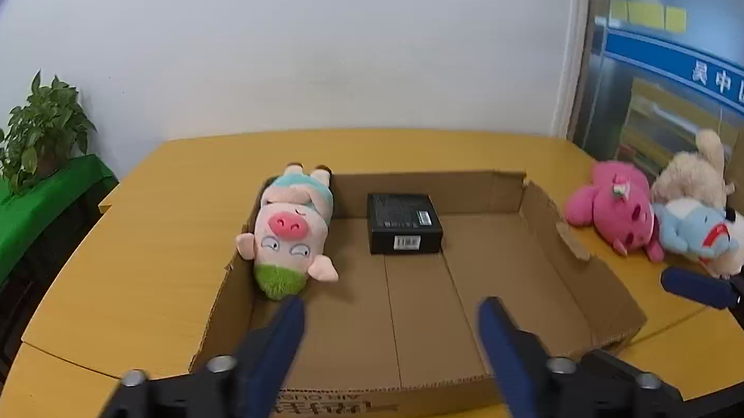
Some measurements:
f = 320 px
1. If this image had been mistakenly mirrored left-to-right, on which side of the pink plush seen at (615, 210) would the pig plush seen at (289, 228) appear, left or right? Format: JSON
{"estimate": "right"}
2. Laying a cloth over one half of the frame, left or right, which half leaves the part of the open cardboard box seen at (573, 286) covered? Format: JSON
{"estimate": "right"}
3. Which side of centre would the pink plush seen at (615, 210) appear on in a copy of this photo wrongly mirrored left-to-right once, left or right? Format: JSON
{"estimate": "left"}
